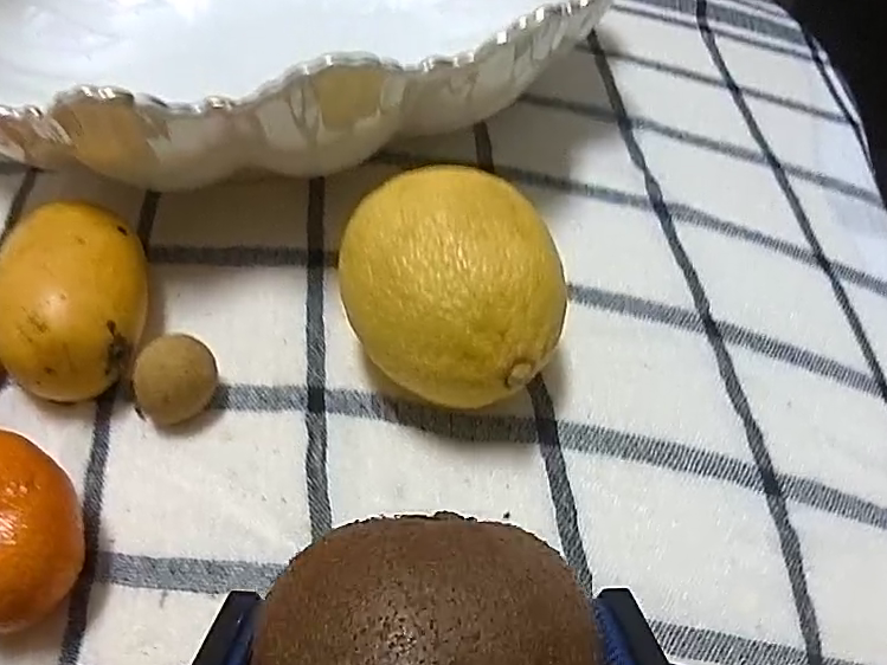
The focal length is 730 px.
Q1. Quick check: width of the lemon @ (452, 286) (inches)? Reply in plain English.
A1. Best guess: 2 inches.

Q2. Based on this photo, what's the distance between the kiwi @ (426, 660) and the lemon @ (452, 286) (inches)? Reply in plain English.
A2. Straight line: 4 inches.

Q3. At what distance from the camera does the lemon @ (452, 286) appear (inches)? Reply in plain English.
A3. I'd say 6 inches.

